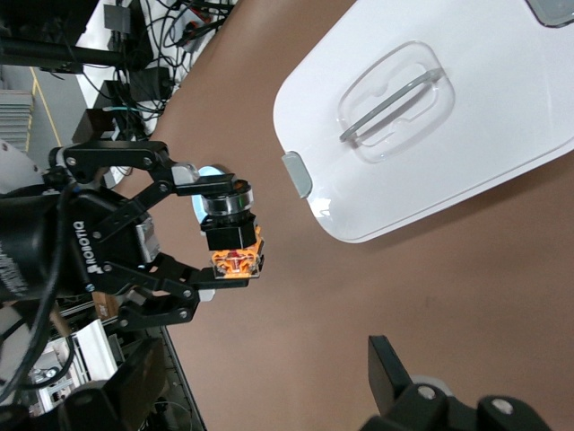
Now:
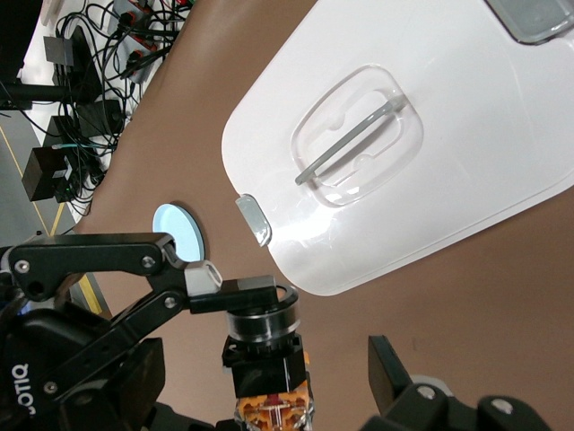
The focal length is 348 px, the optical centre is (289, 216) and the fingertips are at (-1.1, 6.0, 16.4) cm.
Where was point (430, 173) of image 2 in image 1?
[456, 136]
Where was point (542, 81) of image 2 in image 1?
[558, 58]
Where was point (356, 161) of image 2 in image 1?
[394, 123]
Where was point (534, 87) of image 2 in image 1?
[551, 63]
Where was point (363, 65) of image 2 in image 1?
[408, 41]
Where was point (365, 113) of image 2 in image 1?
[406, 81]
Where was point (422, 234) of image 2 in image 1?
[444, 188]
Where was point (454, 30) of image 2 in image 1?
[490, 12]
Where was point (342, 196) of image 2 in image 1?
[378, 154]
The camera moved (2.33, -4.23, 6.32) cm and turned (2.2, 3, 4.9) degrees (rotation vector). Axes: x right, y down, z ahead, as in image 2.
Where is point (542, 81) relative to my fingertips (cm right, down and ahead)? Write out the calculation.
Match in image 1: (558, 58)
Lens distortion: small
Without the rotation = (558, 58) rotated by (-2.2, -3, -4.9) degrees = (513, 59)
Shift in x = 513 − 542 = -29 px
Pixels from centre = 513 − 289 = 224 px
Depth = (focal length × move right − pixels from centre × move ahead) / shift = (348 × 2.33 − 224 × 6.32) / (-29) = (810.84 − 1415.68) / (-29) = -604.84 / (-29) = 20.9 cm
Right of the camera ≈ 15.4 cm
Down from the camera ≈ -8.3 cm
Offset = (right, down, depth) − fingertips = (15.4, -8.3, 20.9) − (-1.1, 6.0, 16.4) = (16.5, -14.3, 4.5) cm
Between the fingers? no
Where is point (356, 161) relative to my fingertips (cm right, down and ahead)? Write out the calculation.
Match in image 1: (394, 123)
Lens distortion: small
Without the rotation = (394, 123) rotated by (-2.2, -3, -4.9) degrees = (366, 131)
Shift in y = 131 − 161 = -30 px
Pixels from centre = 131 − 216 = -85 px
Depth = (focal length × move down − pixels from centre × move ahead) / shift = (348 × (-4.23) − (-85) × 6.32) / (-30) = (-1472.04 − (-537.2)) / (-30) = -934.84 / (-30) = 31.2 cm
Right of the camera = (x − centre x) × depth / focal length = (356 − 289) × 31.2 / 348 = 6.0 cm
Down from the camera = (y − centre y) × depth / focal length = (161 − 216) × 31.2 / 348 = -4.9 cm
Offset = (right, down, depth) − fingertips = (6.0, -4.9, 31.2) − (-1.1, 6.0, 16.4) = (7.1, -10.9, 14.8) cm
Between the fingers? no
